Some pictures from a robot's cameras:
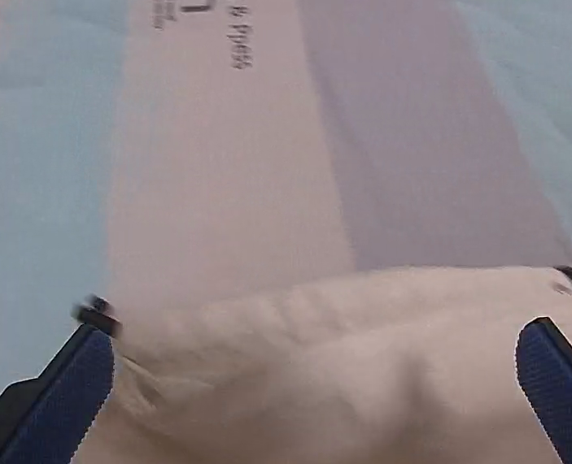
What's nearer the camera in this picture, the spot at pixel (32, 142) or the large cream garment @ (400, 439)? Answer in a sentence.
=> For the spot at pixel (32, 142) versus the large cream garment @ (400, 439), closer to the camera is the large cream garment @ (400, 439).
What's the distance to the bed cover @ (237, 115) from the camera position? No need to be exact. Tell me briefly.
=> The depth at the bed cover @ (237, 115) is 32 centimetres.
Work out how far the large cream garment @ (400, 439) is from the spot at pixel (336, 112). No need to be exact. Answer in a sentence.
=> A straight line from the large cream garment @ (400, 439) to the spot at pixel (336, 112) would be 21 centimetres long.
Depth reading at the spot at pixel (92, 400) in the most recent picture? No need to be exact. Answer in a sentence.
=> The image puts the spot at pixel (92, 400) in the most recent picture at a depth of 10 centimetres.
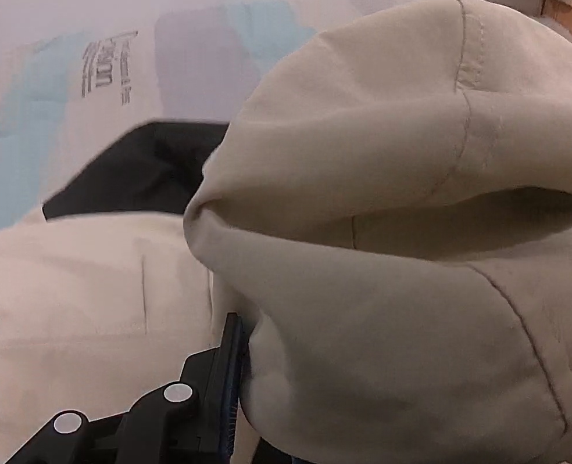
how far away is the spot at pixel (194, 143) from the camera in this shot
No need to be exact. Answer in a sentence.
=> The distance between the lens and the spot at pixel (194, 143) is 23 centimetres.
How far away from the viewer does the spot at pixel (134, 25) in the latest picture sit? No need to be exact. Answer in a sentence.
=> The spot at pixel (134, 25) in the latest picture sits 55 centimetres from the camera.
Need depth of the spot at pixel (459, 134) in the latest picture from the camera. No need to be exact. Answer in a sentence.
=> The spot at pixel (459, 134) in the latest picture has a depth from the camera of 7 centimetres.
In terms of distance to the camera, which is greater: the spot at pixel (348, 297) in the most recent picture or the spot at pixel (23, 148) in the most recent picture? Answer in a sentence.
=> Between the spot at pixel (23, 148) in the most recent picture and the spot at pixel (348, 297) in the most recent picture, the one that lies farther from the camera is the spot at pixel (23, 148) in the most recent picture.
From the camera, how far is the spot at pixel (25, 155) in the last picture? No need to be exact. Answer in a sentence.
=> The spot at pixel (25, 155) in the last picture has a depth from the camera of 30 centimetres.
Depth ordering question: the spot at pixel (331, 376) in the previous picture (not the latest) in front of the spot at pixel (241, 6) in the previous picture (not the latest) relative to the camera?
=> Yes
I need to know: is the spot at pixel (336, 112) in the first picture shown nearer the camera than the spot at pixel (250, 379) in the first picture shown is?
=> No
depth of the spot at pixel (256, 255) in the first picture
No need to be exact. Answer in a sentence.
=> The spot at pixel (256, 255) in the first picture has a depth from the camera of 27 centimetres.
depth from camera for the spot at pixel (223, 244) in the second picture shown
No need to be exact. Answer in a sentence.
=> From the lens, the spot at pixel (223, 244) in the second picture shown is about 9 centimetres away.
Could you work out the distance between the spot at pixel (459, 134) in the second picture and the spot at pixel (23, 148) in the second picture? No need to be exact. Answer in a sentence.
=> The distance of the spot at pixel (459, 134) in the second picture from the spot at pixel (23, 148) in the second picture is about 41 centimetres.
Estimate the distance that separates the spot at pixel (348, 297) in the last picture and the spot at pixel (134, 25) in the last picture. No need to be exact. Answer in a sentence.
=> A string stretched from the spot at pixel (348, 297) in the last picture to the spot at pixel (134, 25) in the last picture would measure 69 centimetres.
